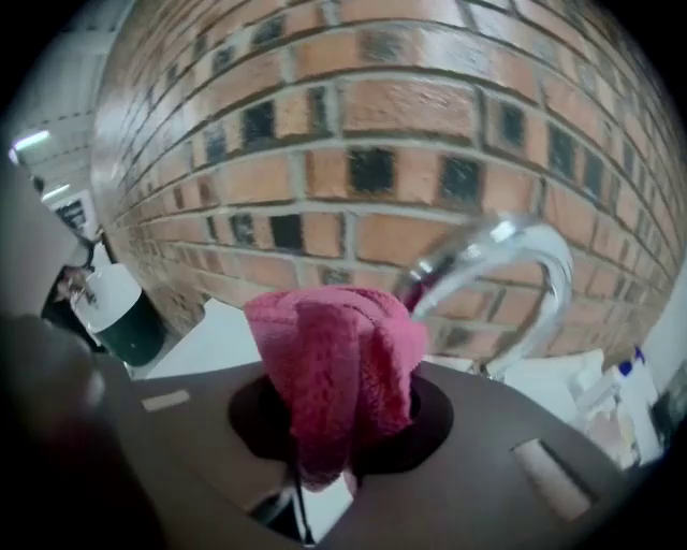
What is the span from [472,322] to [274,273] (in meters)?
0.270

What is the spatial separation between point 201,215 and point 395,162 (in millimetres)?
283

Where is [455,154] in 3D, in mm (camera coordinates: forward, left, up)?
(99, -91, 96)

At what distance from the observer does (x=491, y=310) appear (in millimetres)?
154

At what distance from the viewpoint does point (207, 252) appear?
0.786 feet

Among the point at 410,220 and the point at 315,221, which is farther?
the point at 315,221

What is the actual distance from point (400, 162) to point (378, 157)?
1.9 cm

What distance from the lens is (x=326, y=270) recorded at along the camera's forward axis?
0.188 m

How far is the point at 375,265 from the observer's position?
0.169 meters

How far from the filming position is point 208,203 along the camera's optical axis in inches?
7.30

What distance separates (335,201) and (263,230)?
0.099 m

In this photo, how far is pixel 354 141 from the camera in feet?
0.379

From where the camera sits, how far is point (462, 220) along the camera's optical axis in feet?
0.406

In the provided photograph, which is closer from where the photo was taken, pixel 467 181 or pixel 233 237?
pixel 467 181

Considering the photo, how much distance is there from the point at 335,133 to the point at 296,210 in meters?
0.083

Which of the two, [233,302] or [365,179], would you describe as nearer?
[365,179]

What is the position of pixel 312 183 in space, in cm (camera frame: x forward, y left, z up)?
(14.3, 3.0, 8.5)

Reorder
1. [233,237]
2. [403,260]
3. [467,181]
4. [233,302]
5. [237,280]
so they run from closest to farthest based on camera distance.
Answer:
[467,181] < [403,260] < [233,237] < [237,280] < [233,302]

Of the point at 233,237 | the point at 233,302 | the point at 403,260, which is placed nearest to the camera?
the point at 403,260

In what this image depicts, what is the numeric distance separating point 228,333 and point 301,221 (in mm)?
269

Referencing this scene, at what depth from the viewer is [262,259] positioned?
208 millimetres

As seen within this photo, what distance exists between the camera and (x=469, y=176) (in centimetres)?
10.4

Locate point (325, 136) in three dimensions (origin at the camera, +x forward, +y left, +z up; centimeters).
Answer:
(11.8, 1.6, 11.9)
